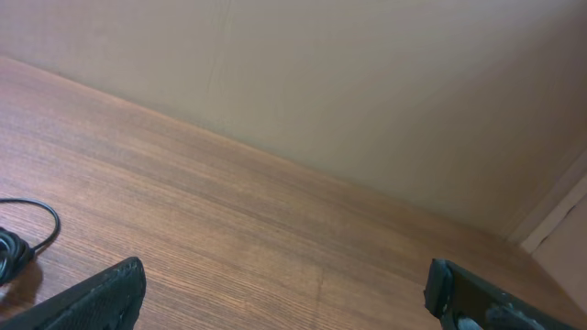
### i need the depth for pixel (309, 214)
[m]
0.478

### Estimate the distance between the camera and pixel (217, 47). [m]
0.572

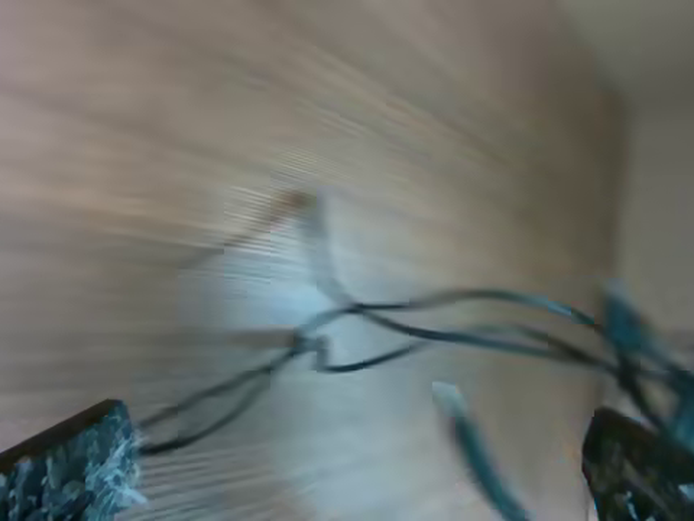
### i need the depth for pixel (463, 253)
[m]
0.534

### Estimate the distance between the camera and pixel (289, 206). [m]
0.346

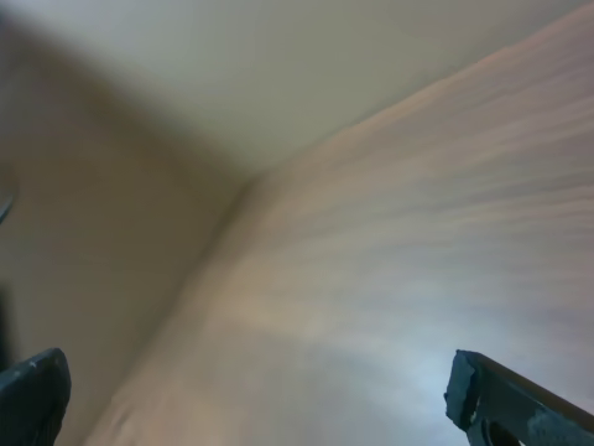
### i need the depth for pixel (491, 300)
[m]
0.282

### Estimate the distance between the camera and pixel (308, 421). [m]
0.345

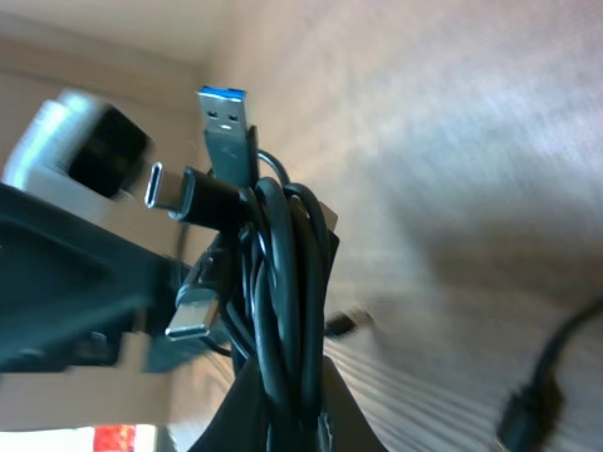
### i need the depth for pixel (199, 37)
[m]
0.805

### Estimate the distance between the camera and pixel (282, 225). [m]
0.092

